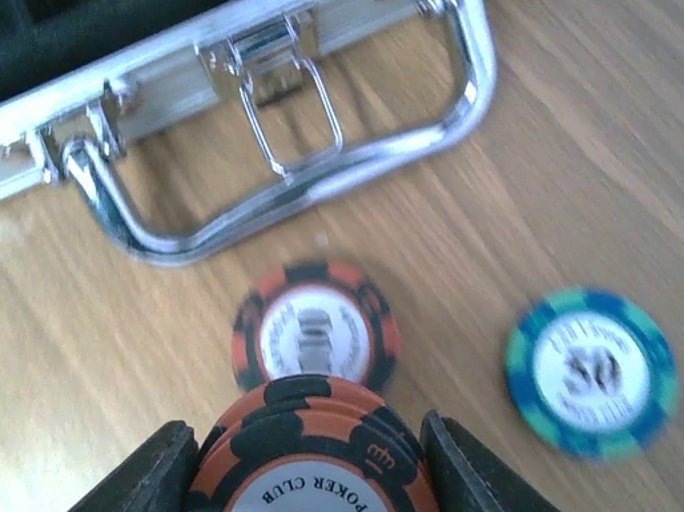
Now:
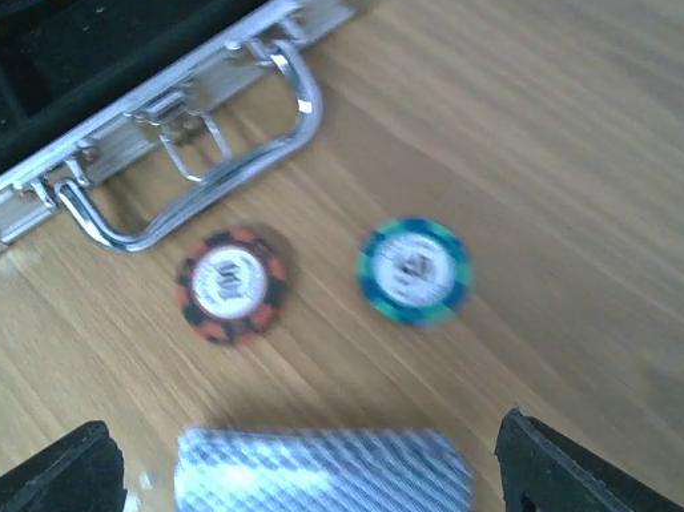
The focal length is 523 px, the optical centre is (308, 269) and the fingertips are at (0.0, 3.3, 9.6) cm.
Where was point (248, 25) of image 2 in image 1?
out of view
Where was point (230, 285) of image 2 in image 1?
[317, 349]
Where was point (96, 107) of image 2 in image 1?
[149, 28]
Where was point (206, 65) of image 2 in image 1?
out of view
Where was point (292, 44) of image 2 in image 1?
out of view
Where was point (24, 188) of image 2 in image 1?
[13, 145]
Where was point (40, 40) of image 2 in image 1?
out of view
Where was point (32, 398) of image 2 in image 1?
out of view
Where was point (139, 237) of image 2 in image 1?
[183, 245]
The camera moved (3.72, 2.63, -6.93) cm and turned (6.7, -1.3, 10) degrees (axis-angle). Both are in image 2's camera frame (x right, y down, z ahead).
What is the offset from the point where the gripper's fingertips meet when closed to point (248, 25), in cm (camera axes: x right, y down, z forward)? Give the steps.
In image 1: out of view, so can't triangulate
Estimated depth ≈ 19.1 cm
Right of the camera = (x − centre x) × depth / focal length = (248 − 308) × 19.1 / 523 = -2.2 cm
Down from the camera = (y − centre y) × depth / focal length = (25 − 269) × 19.1 / 523 = -8.9 cm
Offset = (right, down, depth) − fingertips = (-2.2, -8.9, 19.1) − (0.0, 3.3, 9.6) = (-2.2, -12.2, 9.5) cm
If I closed now, would that point be between the fingertips? no
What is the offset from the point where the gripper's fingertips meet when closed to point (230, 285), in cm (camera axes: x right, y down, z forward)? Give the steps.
In image 1: (317, 349)
Lens distortion: small
Corrected for the turn = (317, 349) rotated by (-6.7, 1.3, -10) degrees = (349, 409)
Parallax in y = 409 − 285 = 124 px
Pixels from centre = 409 − 269 = 140 px
Depth = (focal length × move down − pixels from centre × move ahead) / parallax = (523 × 2.63 − 140 × (-6.93)) / 124 = (1375.49 − (-970.2)) / 124 = 2345.69 / 124 = 18.9 cm
Right of the camera = (x − centre x) × depth / focal length = (230 − 308) × 18.9 / 523 = -2.8 cm
Down from the camera = (y − centre y) × depth / focal length = (285 − 269) × 18.9 / 523 = 0.6 cm
Offset = (right, down, depth) − fingertips = (-2.8, 0.6, 18.9) − (0.0, 3.3, 9.6) = (-2.8, -2.7, 9.3) cm
If I closed now, would that point be between the fingertips? no
